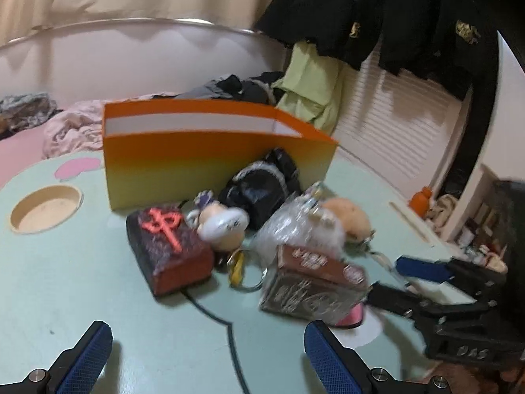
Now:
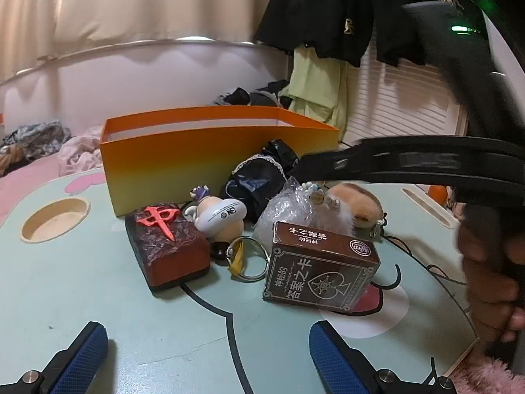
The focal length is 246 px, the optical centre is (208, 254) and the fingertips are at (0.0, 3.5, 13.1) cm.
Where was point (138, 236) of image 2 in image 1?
[143, 243]
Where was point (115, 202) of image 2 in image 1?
[112, 197]
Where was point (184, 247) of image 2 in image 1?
[191, 259]
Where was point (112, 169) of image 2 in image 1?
[112, 164]
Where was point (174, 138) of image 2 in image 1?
[178, 138]
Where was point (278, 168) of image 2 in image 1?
[280, 180]
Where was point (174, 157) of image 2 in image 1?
[177, 157]
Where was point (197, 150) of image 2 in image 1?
[201, 152]
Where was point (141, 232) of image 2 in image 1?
[146, 238]
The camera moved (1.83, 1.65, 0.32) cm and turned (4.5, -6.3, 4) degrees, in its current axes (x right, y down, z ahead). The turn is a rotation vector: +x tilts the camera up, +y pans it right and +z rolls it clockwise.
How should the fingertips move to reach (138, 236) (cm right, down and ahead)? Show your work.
Same point in image 1: (143, 243)
Lens distortion: small
Without the rotation = (143, 243) rotated by (-4.5, 6.3, -4) degrees = (171, 266)
Shift in x = 171 − 138 = 33 px
Pixels from centre = 171 − 208 = -37 px
Depth = (focal length × move right − pixels from centre × move ahead) ÷ shift = (246 × 1.83 − (-37) × 0.32) ÷ 33 = (450.18 − (-11.84)) ÷ 33 = 462.02 ÷ 33 = 14.0 cm
Right of the camera = (x − centre x) × depth ÷ focal length = (138 − 208) × 14.0 ÷ 246 = -4.0 cm
Down from the camera = (y − centre y) × depth ÷ focal length = (236 − 254) × 14.0 ÷ 246 = -1.0 cm
Offset = (right, down, depth) − fingertips = (-4.0, -1.0, 14.0) − (0.0, 3.5, 13.1) = (-4.0, -4.5, 0.9) cm
Would closing now pinch that exact spot? no
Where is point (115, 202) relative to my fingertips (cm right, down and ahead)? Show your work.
Same point in image 1: (112, 197)
Lens distortion: small
Without the rotation = (112, 197) rotated by (-4.5, 6.3, -4) degrees = (140, 224)
Shift in x = 140 − 115 = 25 px
Pixels from centre = 140 − 208 = -68 px
Depth = (focal length × move right − pixels from centre × move ahead) ÷ shift = (246 × 1.83 − (-68) × 0.32) ÷ 25 = (450.18 − (-21.76)) ÷ 25 = 471.94 ÷ 25 = 18.9 cm
Right of the camera ≈ -7.6 cm
Down from the camera ≈ -4.3 cm
Offset = (right, down, depth) − fingertips = (-7.6, -4.3, 18.9) − (0.0, 3.5, 13.1) = (-7.6, -7.8, 5.8) cm
Would closing now pinch that exact spot? no
